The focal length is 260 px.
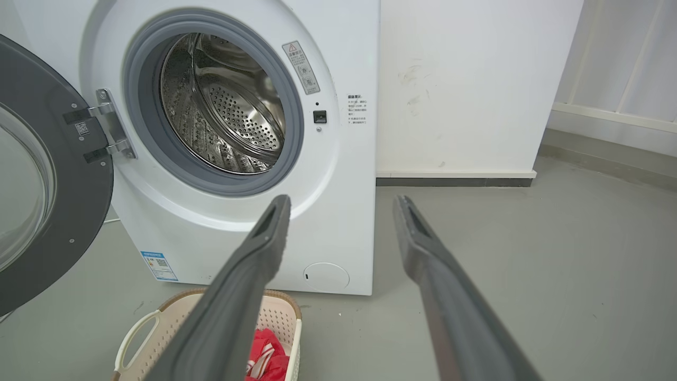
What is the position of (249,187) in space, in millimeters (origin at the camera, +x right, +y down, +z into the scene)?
(-181, -2, 550)

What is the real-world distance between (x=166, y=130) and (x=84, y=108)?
0.455 ft

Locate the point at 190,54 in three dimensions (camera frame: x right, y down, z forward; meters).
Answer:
(-0.417, -0.385, 0.742)

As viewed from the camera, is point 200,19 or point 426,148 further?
point 426,148

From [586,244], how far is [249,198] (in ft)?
3.396

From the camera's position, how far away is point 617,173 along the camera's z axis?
1.178 m

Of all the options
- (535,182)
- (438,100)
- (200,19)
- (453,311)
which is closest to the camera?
(453,311)

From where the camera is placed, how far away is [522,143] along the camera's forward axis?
1019mm

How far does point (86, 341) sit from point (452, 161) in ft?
4.267

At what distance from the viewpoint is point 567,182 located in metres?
1.126

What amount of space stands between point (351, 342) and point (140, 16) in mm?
747

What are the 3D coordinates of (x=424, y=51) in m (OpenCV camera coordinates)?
(0.308, -0.472, 0.893)

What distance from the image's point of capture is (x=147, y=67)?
468mm

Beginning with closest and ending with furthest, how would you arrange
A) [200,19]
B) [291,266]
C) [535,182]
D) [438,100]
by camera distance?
1. [200,19]
2. [291,266]
3. [438,100]
4. [535,182]

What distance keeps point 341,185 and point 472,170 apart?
0.819 m

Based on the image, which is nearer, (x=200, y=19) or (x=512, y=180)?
(x=200, y=19)

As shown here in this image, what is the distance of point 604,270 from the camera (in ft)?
2.345

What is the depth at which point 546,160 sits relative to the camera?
131.3cm

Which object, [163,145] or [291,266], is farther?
[291,266]

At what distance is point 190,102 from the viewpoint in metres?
0.781

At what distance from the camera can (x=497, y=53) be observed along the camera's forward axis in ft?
2.859

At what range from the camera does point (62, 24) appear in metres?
0.405

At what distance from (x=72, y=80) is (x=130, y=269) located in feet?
2.059
